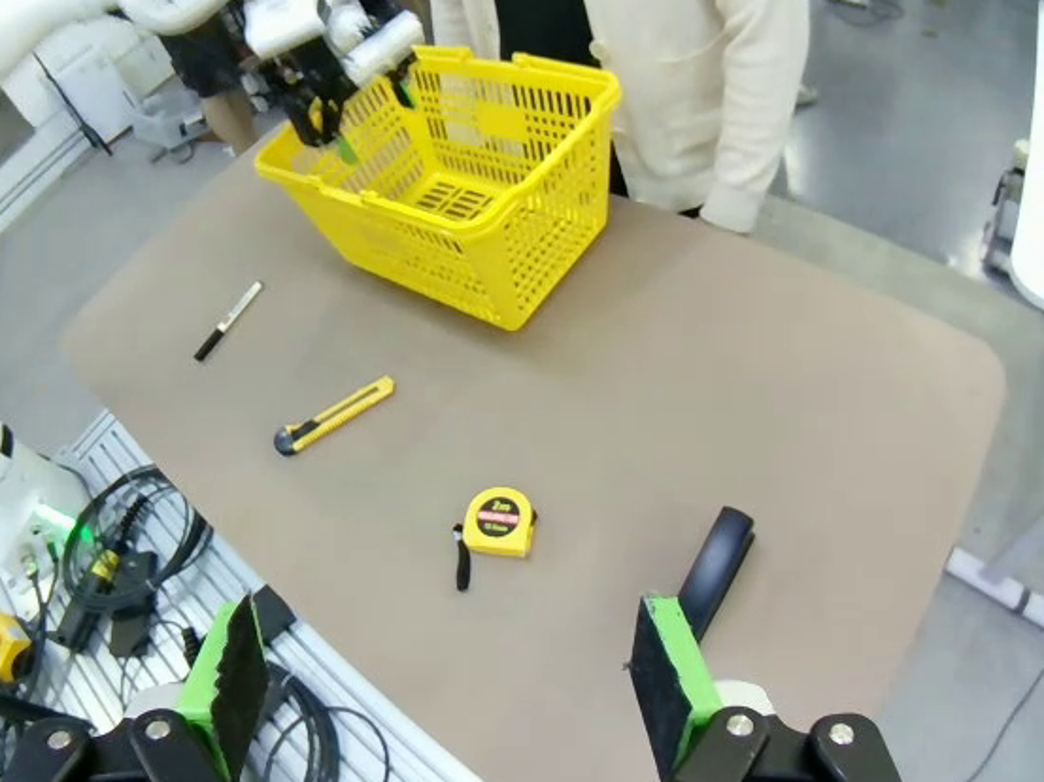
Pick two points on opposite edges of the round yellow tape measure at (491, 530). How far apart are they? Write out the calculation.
Physical span ≈ 7.4 cm
Edge pixels: (459, 549), (532, 508)
Span in pixels = √((532 - 459)² + (549 - 508)²) = 84 px
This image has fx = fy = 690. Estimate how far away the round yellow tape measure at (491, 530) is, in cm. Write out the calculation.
Distance = focal length · physical span / span in pixels = 690 · 7.4 / 84 = 60.8 cm
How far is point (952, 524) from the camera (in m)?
0.463
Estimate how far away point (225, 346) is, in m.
0.861
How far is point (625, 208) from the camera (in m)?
0.774
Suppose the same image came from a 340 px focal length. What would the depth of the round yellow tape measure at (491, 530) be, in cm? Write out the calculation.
Distance = focal length · physical span / span in pixels = 340 · 7.4 / 84 = 30.0 cm
